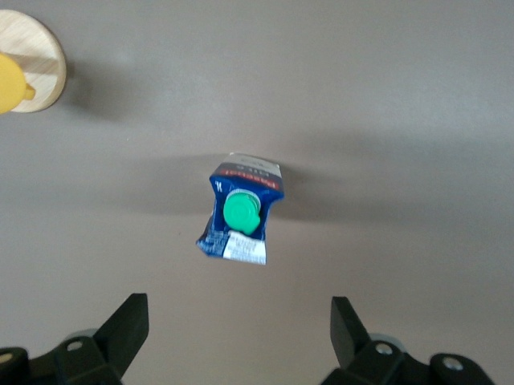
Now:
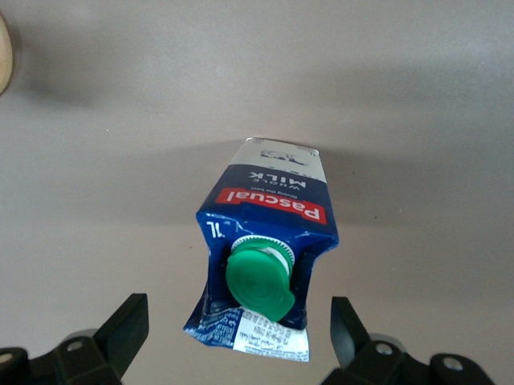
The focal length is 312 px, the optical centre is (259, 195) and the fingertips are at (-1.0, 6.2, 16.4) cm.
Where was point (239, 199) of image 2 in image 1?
[232, 174]
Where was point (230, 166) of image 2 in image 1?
[223, 162]
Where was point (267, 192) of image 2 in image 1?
[246, 173]
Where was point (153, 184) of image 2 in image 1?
[156, 182]
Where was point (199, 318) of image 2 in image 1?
[205, 238]
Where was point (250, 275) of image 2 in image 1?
[237, 209]
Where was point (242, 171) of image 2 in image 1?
[231, 165]
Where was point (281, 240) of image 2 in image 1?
[254, 194]
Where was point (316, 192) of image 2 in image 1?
[274, 178]
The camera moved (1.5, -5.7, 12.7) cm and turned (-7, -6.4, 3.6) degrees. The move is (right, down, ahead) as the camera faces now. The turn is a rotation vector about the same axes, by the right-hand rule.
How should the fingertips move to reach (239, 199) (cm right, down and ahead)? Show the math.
Same point in image 1: (232, 174)
Lens distortion: small
Without the rotation = (232, 174) rotated by (7, 6.4, -3.6) degrees = (264, 136)
Shift in y = 136 - 199 = -63 px
Pixels from centre = 136 - 195 = -59 px
Depth = (focal length * move down - pixels from centre * move ahead) / shift = (312 * (-5.7) - (-59) * 12.7) / (-63) = (-1778.4 - (-749.3)) / (-63) = -1029.1 / (-63) = 16.3 cm
Right of the camera = (x - centre x) * depth / focal length = (239 - 259) * 16.3 / 312 = -1.0 cm
Down from the camera = (y - centre y) * depth / focal length = (199 - 195) * 16.3 / 312 = 0.2 cm
From the fingertips = (right, down, depth) - fingertips = (-1.0, 0.2, 16.3) - (-1.0, 6.2, 16.4) = (0.0, -6.0, -0.1) cm
Between the fingers? no
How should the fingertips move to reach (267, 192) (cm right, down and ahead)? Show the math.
Same point in image 1: (246, 173)
Lens distortion: small
Without the rotation = (246, 173) rotated by (7, 6.4, -3.6) degrees = (278, 134)
Shift in y = 134 - 192 = -58 px
Pixels from centre = 134 - 195 = -61 px
Depth = (focal length * move down - pixels from centre * move ahead) / shift = (312 * (-5.7) - (-61) * 12.7) / (-58) = (-1778.4 - (-774.7)) / (-58) = -1003.7 / (-58) = 17.3 cm
Right of the camera = (x - centre x) * depth / focal length = (267 - 259) * 17.3 / 312 = 0.4 cm
Down from the camera = (y - centre y) * depth / focal length = (192 - 195) * 17.3 / 312 = -0.2 cm
From the fingertips = (right, down, depth) - fingertips = (0.4, -0.2, 17.3) - (-1.0, 6.2, 16.4) = (1.4, -6.4, 0.9) cm
Between the fingers? no
